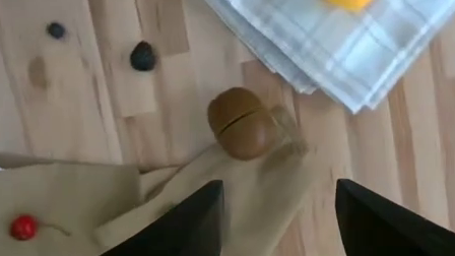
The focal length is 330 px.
Q1. Explaining to a person looking back at the camera: is the brown kiwi located at (242, 123) on their right or left relative to the small red berry located at (21, 227)?
A1. left

Q2. If the image is revealed gradually from the bottom up, which of the small red berry located at (21, 227) or the brown kiwi located at (242, 123) appears first?
A2. the small red berry

Q3. Excluding the object nearer the right edge of the view, which one remains, the brown kiwi located at (242, 123) or the small red berry located at (21, 227)?
A3. the small red berry

